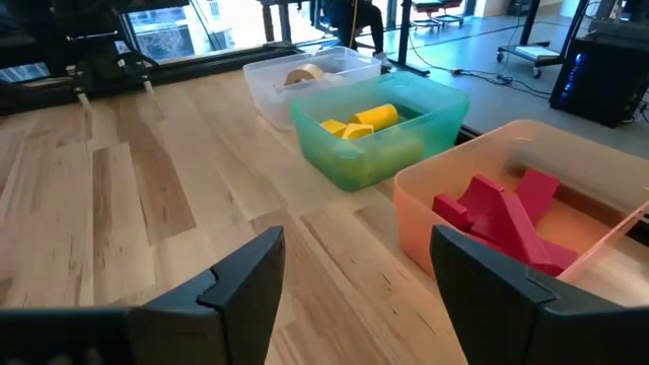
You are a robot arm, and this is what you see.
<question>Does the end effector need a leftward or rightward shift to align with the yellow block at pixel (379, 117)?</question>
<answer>Right</answer>
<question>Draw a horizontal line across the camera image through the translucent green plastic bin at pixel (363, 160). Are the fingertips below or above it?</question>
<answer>Below</answer>
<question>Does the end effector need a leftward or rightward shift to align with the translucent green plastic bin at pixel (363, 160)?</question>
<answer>Right</answer>
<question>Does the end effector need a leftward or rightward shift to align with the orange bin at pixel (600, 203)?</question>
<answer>Right</answer>
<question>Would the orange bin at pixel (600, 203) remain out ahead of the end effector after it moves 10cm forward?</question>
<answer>Yep</answer>
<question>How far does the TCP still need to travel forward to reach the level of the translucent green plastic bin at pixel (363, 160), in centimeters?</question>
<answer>21.8cm</answer>
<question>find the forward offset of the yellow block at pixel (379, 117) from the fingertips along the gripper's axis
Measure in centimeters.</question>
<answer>34.0cm</answer>
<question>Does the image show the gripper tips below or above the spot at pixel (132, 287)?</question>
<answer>Above</answer>
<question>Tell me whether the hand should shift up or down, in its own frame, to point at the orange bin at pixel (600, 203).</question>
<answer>Down</answer>
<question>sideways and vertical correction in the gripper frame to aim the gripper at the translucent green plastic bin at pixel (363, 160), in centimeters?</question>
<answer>Right by 2.1cm and down by 3.7cm</answer>
